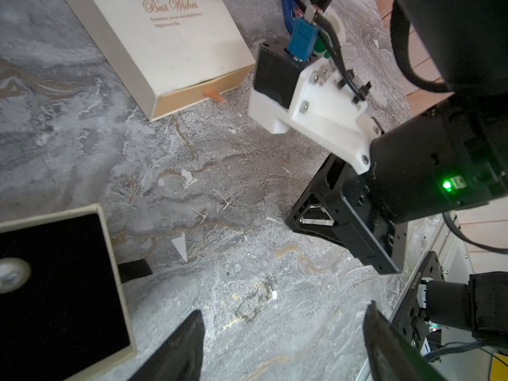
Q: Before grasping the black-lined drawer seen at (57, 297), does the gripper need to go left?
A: Yes
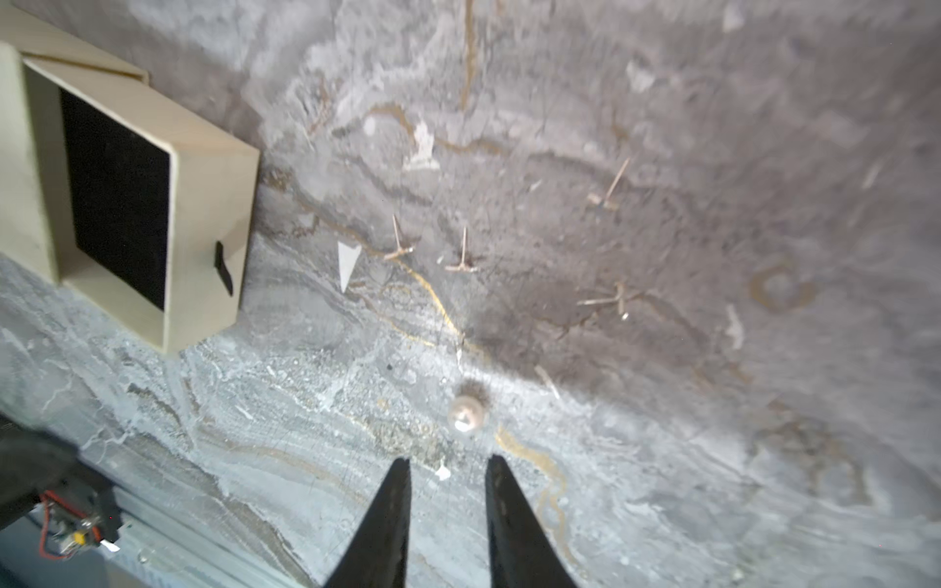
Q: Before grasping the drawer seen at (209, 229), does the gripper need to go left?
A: Yes
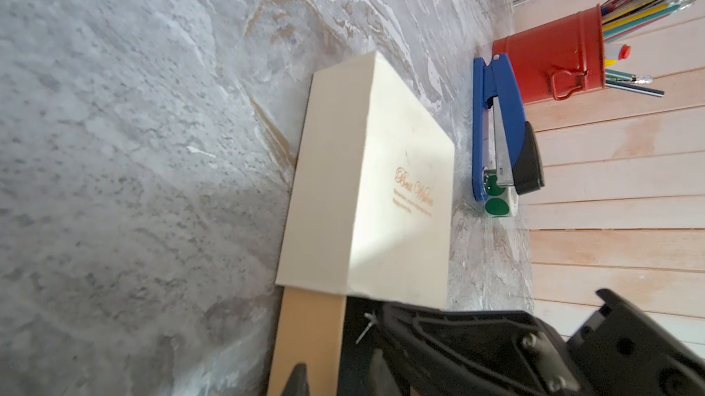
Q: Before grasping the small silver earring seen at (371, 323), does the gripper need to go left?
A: No
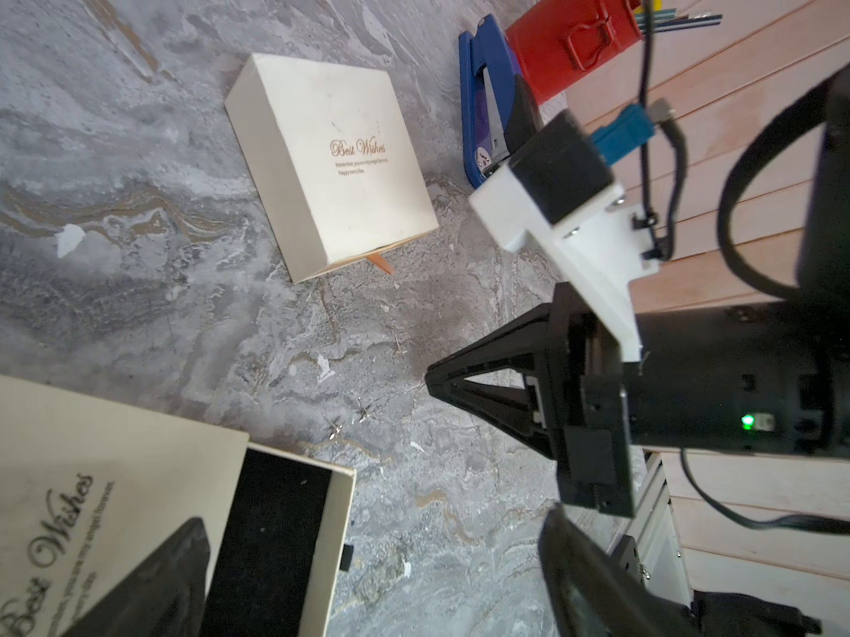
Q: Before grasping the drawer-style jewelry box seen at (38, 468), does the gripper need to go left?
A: Yes
